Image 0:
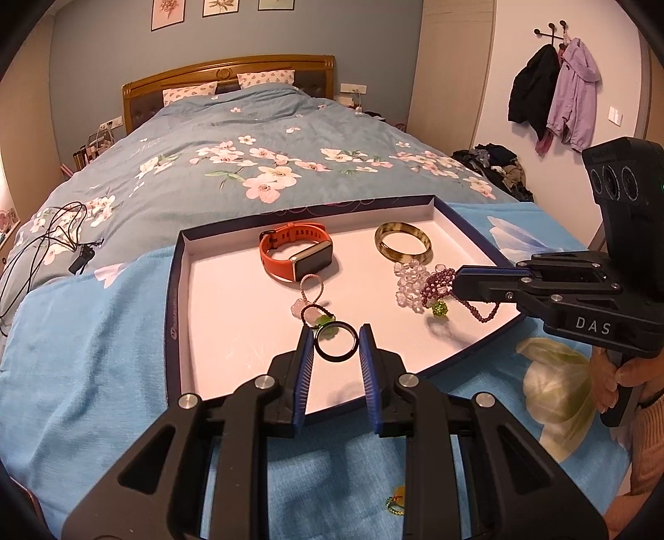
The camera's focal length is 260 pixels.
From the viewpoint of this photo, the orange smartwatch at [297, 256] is 202 millimeters away.
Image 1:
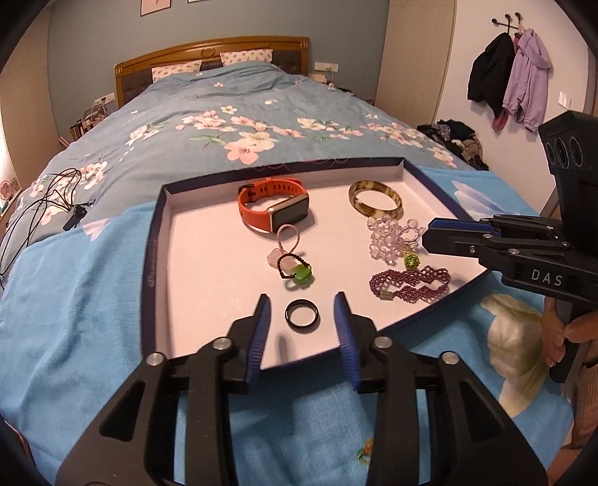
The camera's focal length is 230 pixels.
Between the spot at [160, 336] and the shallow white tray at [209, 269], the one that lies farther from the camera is the shallow white tray at [209, 269].
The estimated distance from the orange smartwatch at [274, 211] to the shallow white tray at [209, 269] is 70 millimeters.
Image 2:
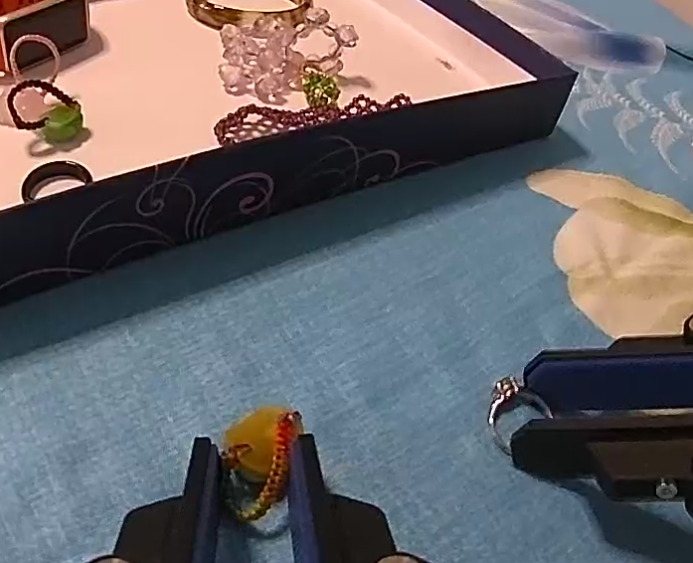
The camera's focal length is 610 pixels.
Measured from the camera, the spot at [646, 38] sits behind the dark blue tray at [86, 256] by 223 millimeters.
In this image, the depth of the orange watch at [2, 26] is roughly 189 millimeters.
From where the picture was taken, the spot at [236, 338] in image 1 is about 84 millimeters away.
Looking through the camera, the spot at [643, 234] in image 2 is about 222 millimeters away.
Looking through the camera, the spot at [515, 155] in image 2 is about 238 millimeters away.
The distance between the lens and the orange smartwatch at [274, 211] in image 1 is 184 millimeters.
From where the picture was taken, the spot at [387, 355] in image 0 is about 96 millimeters away.
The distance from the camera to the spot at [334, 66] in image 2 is 246 millimeters.
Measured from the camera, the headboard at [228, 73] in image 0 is 1425 millimeters away.
